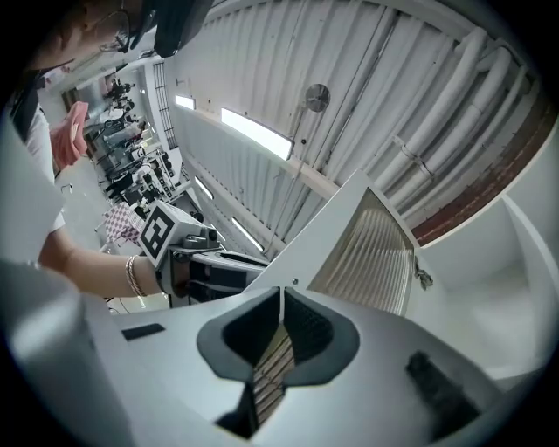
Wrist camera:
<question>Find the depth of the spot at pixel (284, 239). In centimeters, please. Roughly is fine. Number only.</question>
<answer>318</answer>
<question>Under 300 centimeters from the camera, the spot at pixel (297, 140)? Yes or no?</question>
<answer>yes</answer>
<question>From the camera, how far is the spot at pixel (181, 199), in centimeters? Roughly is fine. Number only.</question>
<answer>464</answer>
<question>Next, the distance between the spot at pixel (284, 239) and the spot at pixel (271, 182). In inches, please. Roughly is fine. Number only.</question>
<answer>59</answer>
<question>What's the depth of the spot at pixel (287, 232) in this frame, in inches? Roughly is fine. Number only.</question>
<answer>112</answer>
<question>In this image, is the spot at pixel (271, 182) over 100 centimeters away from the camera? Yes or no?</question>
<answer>yes</answer>
